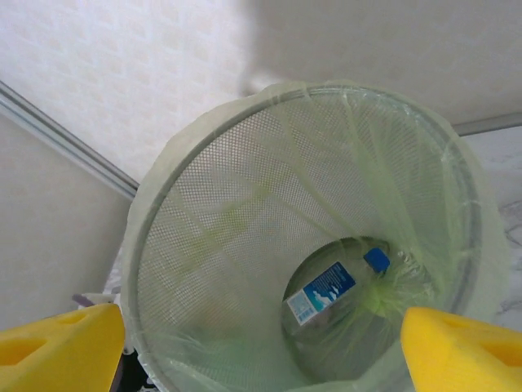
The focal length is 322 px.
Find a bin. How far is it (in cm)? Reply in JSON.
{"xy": [188, 246], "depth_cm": 33.2}
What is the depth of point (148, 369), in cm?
21.3
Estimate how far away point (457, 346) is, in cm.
6.9
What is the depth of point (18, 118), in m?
0.656
